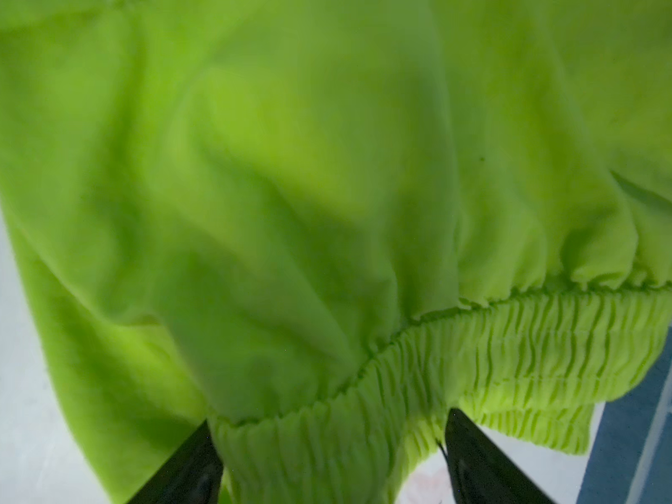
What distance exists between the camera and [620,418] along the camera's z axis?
0.236 metres

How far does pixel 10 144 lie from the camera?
77 mm

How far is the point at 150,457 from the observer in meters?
0.091

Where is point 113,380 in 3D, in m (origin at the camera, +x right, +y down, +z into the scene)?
(-0.074, 0.040, 0.091)

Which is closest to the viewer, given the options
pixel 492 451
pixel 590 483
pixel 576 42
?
pixel 492 451

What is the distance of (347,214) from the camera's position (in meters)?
0.088

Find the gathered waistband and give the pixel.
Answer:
(510, 349)

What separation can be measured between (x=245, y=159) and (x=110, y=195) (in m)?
0.041

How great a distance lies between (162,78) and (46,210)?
1.90 inches

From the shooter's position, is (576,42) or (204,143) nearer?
(204,143)

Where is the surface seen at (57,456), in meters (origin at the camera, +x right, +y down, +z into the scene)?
(-0.095, 0.065, 0.092)

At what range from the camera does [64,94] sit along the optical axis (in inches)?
3.11

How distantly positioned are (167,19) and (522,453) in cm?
27.1

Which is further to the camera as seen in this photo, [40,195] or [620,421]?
[620,421]

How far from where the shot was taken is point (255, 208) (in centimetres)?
8.4

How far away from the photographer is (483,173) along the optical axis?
0.337 ft

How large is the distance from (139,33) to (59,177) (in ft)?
0.144

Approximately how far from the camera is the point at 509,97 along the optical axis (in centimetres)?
10.5
